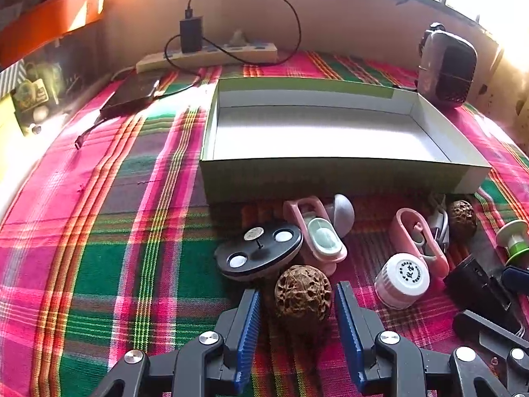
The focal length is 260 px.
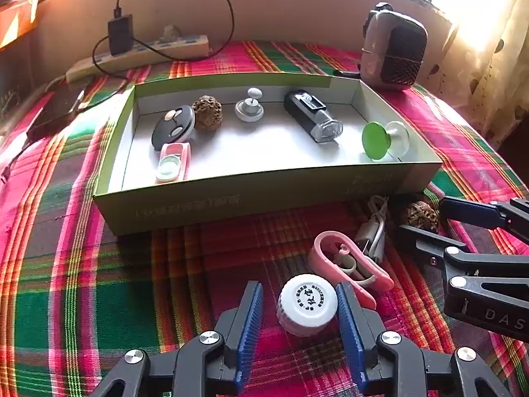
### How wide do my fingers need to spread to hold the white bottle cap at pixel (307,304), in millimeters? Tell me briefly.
Around 25 mm, I'd say.

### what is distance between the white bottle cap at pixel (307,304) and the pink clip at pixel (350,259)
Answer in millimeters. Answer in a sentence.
My estimate is 41 mm.

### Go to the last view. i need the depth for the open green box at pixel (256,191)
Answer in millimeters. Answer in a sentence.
That's 138 mm.

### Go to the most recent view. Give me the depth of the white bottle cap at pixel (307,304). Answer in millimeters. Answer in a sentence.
I'd say 107 mm.

